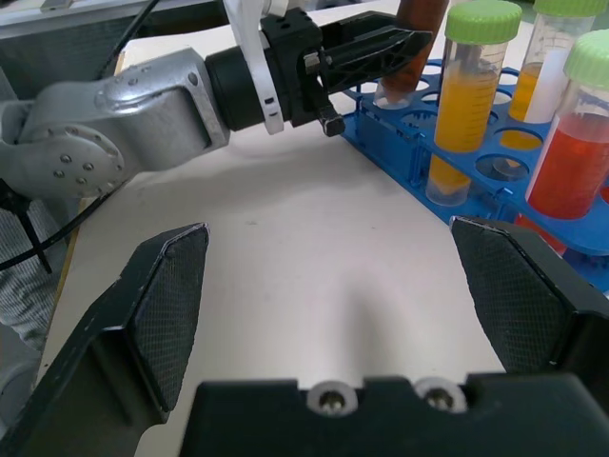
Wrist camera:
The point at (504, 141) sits 232 mm from the camera.
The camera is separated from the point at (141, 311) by 64 mm.
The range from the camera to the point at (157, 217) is 267 mm.
